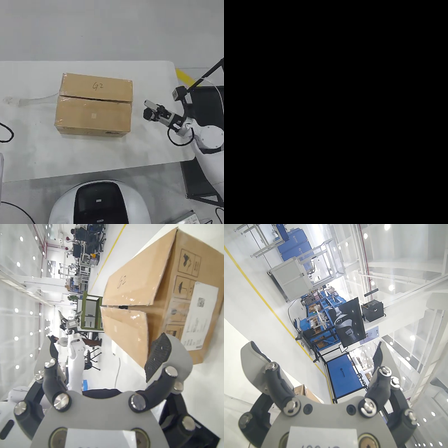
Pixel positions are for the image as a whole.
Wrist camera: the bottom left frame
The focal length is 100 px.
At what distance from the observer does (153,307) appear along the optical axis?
18.9cm

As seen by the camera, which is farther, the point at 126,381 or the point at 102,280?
the point at 102,280

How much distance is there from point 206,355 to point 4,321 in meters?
6.52

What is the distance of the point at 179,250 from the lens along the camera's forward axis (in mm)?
141

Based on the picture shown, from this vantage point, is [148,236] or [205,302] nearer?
[205,302]

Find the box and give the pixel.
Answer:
(163, 287)

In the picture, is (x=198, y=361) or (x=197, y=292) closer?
(x=197, y=292)

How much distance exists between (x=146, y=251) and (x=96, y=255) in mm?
4904

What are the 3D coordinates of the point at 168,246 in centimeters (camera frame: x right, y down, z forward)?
(8.3, -13.0, 13.9)

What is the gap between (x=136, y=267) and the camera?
0.682 feet

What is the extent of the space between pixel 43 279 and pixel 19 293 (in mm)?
1479

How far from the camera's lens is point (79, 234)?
10.506ft

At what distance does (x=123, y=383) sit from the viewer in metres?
1.73

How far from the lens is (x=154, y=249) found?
0.16m

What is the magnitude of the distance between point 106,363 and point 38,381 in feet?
8.61

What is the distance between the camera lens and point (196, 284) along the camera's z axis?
0.17 m

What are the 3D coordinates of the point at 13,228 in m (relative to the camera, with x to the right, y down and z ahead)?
(-4.165, -4.583, 3.210)

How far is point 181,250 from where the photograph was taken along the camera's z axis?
0.14m
